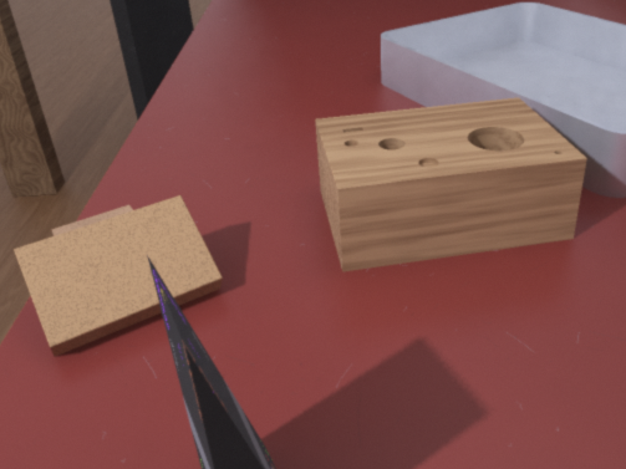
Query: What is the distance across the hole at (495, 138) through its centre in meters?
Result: approximately 0.04 meters
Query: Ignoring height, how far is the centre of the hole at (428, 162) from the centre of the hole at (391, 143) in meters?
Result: approximately 0.04 meters
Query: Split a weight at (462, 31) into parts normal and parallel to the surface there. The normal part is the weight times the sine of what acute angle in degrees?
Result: approximately 0°
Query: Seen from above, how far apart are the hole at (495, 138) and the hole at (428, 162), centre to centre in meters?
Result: approximately 0.07 meters
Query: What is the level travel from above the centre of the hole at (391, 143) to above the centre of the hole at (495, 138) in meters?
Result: approximately 0.08 meters
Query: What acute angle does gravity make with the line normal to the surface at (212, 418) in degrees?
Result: approximately 90°
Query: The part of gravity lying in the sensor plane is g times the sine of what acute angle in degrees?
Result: approximately 56°
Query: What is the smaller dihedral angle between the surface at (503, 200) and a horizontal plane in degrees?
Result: approximately 90°
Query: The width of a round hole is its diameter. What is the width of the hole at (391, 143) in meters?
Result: approximately 0.02 meters
